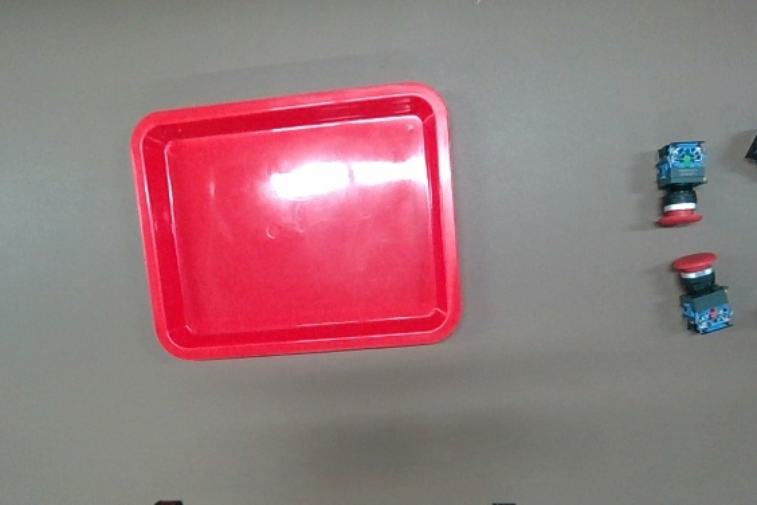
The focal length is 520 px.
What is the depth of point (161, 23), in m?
0.553
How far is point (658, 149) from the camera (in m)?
0.533
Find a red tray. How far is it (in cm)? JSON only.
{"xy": [297, 214], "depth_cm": 56.8}
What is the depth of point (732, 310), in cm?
54.9
